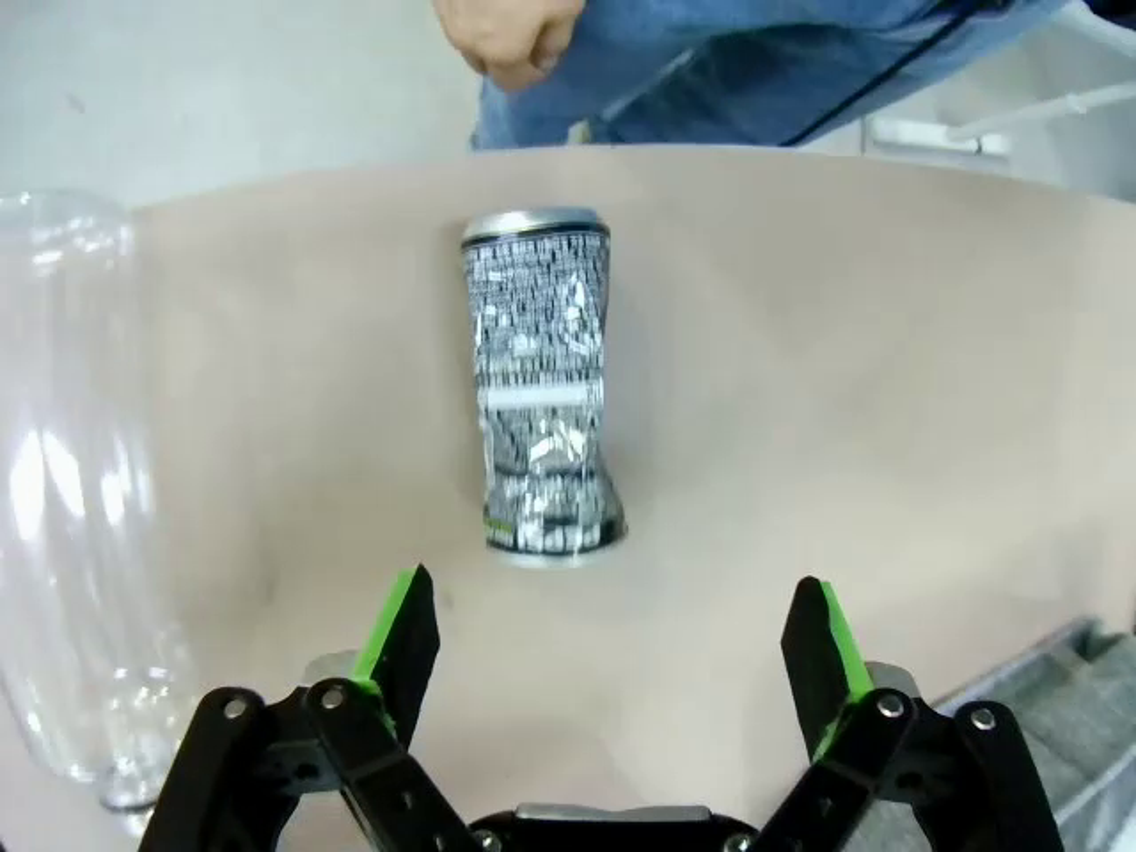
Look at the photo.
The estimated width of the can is 41 mm.
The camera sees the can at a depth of 194 mm.
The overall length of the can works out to 111 mm.
